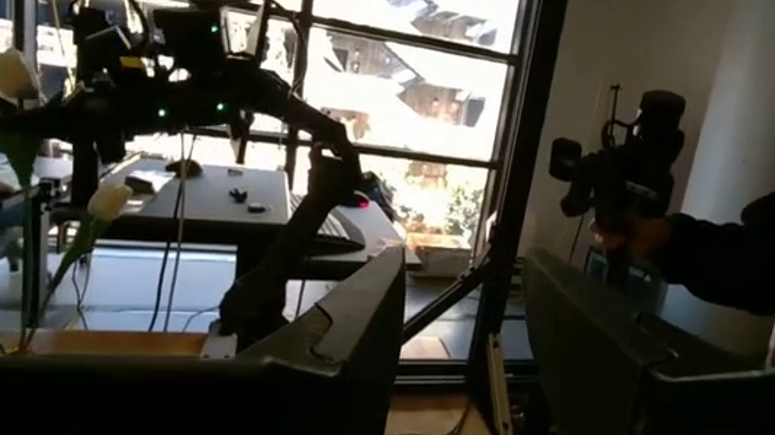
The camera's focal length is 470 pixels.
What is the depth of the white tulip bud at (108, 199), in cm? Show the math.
Real size: about 4.1 cm
Opposite edges: (97, 220), (117, 186)
Apparent size = sqrt((117 - 97)^2 + (220 - 186)^2) = 39 px
Distance from the camera = focal length * real size / apparent size = 470 * 4.1 / 39 = 49.4 cm
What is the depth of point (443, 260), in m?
3.644
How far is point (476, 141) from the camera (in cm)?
376.4
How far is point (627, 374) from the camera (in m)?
0.062
